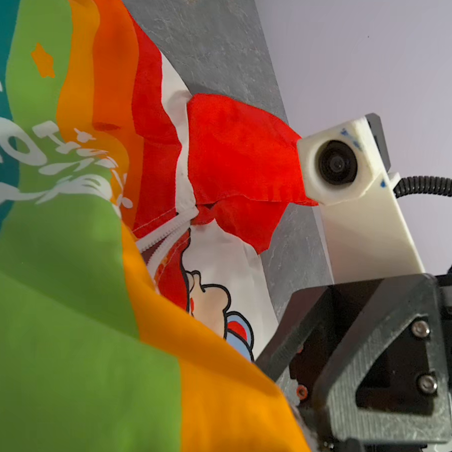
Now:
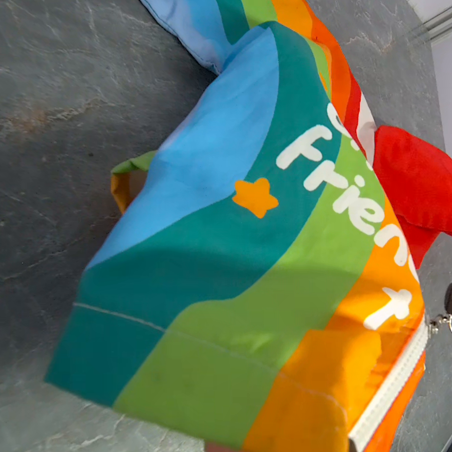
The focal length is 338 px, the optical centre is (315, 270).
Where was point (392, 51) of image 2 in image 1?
[203, 0]
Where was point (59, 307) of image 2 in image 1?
out of view
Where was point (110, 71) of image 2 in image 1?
out of view
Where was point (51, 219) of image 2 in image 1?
out of view
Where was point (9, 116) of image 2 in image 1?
out of view
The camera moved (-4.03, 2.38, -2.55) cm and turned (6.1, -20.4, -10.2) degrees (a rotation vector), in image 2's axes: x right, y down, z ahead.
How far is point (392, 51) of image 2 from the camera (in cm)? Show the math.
Match in image 1: (203, 0)
Lens distortion: small, but non-square pixels can throw off triangulation
Depth by eye ≈ 52.5 cm
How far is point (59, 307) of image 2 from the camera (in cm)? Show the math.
Match in image 1: out of view, so can't triangulate
Depth by eye ≈ 15.6 cm
